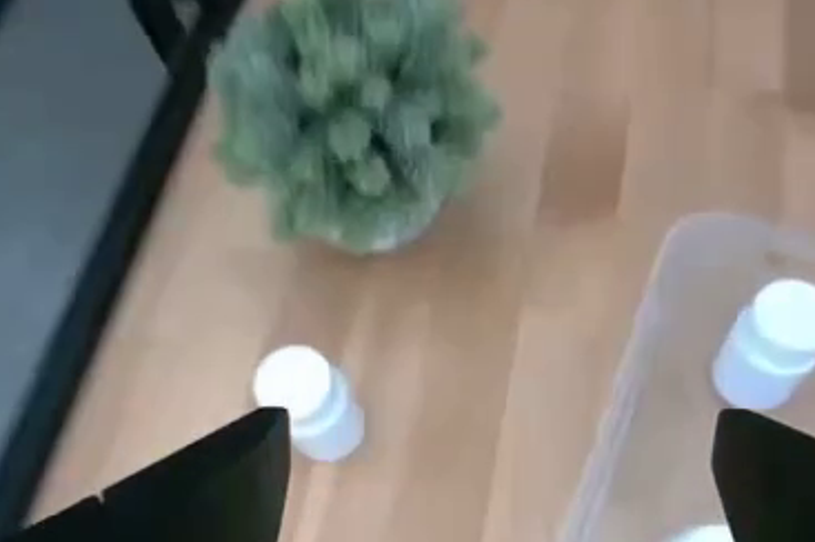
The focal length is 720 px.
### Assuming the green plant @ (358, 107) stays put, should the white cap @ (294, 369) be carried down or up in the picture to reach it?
up

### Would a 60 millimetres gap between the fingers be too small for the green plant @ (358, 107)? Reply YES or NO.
YES

